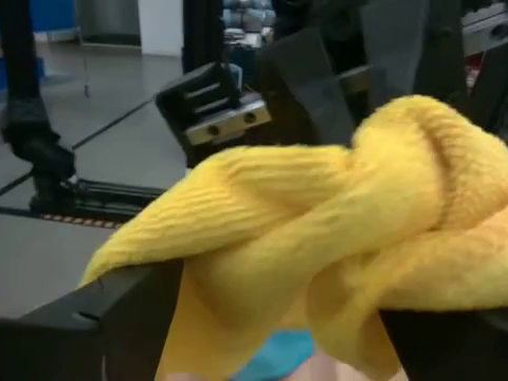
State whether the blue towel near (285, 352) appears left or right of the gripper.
Right.

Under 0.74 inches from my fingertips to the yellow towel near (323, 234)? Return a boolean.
False

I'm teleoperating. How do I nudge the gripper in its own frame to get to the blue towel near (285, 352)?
Right 1.0 inches, then down 7.9 inches, then forward 6.0 inches.

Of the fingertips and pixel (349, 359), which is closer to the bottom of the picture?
Pixel (349, 359).

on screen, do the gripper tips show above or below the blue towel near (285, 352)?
Above.

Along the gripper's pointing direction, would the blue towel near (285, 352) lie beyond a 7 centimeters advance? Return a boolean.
True

